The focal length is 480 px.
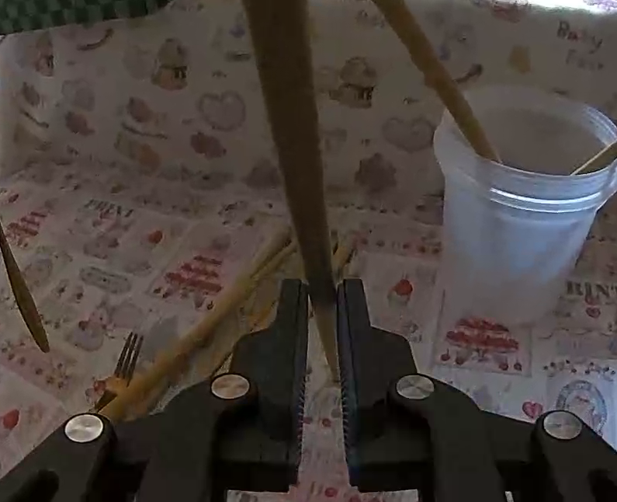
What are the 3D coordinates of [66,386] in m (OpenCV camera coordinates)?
(-0.135, 0.081, 0.238)

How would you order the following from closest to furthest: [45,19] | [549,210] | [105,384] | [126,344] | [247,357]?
[247,357]
[549,210]
[105,384]
[126,344]
[45,19]

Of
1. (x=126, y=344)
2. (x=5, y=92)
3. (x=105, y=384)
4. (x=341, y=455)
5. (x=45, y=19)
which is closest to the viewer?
(x=341, y=455)

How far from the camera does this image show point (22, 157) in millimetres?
430

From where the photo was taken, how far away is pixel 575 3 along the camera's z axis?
0.226m

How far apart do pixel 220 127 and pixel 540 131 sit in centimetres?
22.4

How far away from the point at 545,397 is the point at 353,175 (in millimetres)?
205

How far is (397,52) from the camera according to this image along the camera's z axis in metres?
0.270

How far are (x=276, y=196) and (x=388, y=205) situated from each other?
0.084 meters

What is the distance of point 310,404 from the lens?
8.94 inches

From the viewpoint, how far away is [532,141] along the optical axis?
0.797ft

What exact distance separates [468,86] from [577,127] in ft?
0.253

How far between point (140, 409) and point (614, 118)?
0.327 m

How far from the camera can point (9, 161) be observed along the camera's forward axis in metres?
0.434

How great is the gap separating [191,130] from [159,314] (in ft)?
0.490

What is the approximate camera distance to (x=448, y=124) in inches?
8.85

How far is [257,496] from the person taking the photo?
0.631ft

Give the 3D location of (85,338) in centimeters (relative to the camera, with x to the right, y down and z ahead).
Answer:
(-13.4, 5.7, 26.4)

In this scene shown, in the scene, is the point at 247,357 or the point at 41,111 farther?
the point at 41,111

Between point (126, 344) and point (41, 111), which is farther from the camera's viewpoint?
point (41, 111)

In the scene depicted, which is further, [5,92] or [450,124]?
[5,92]

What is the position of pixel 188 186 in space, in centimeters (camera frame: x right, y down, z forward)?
(-9.8, -5.1, 37.7)

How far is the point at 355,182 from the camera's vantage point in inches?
13.64
